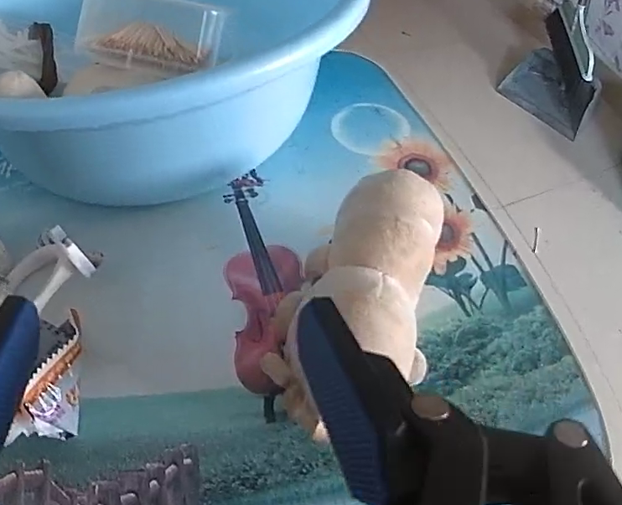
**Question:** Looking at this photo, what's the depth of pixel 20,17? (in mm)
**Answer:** 267

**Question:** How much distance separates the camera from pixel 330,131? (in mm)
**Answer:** 298

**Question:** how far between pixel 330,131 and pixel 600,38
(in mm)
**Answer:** 1302

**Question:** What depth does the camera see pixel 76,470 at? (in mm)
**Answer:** 167

